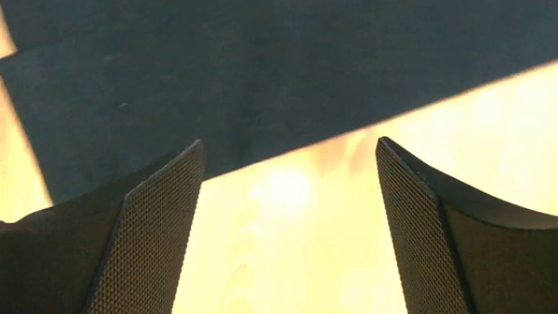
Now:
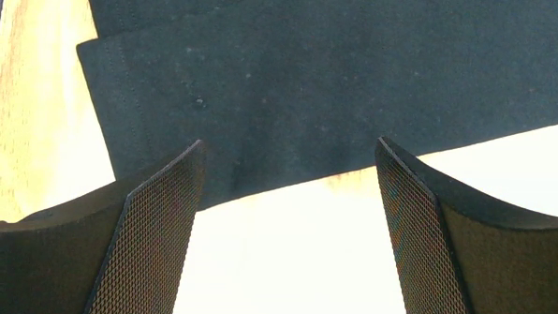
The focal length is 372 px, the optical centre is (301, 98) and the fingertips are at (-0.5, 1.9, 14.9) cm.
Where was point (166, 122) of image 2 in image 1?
[94, 127]
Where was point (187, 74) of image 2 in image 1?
[107, 82]
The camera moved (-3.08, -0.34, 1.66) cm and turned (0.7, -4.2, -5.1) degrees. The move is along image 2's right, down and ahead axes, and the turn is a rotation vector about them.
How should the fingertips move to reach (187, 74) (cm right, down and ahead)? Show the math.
Same point in image 1: (107, 82)
Lens distortion: small
With the camera's turn undone = (107, 82) rotated by (-0.7, 4.2, 5.1) degrees = (142, 72)
Disparity in x = 142 - 187 = -45 px
Pixels from centre = 142 - 301 = -159 px
Depth = (focal length * move right - pixels from centre * move ahead) / disparity = (372 * (-3.08) - (-159) * 1.66) / (-45) = (-1145.76 - (-263.94)) / (-45) = -881.82 / (-45) = 19.6 cm
Right of the camera = (x - centre x) * depth / focal length = (187 - 301) * 19.6 / 372 = -6.0 cm
Down from the camera = (y - centre y) * depth / focal length = (74 - 98) * 19.6 / 372 = -1.3 cm
Offset = (right, down, depth) - fingertips = (-6.0, -1.3, 19.6) - (-0.5, 1.9, 14.9) = (-5.5, -3.2, 4.7) cm
Between the fingers? no
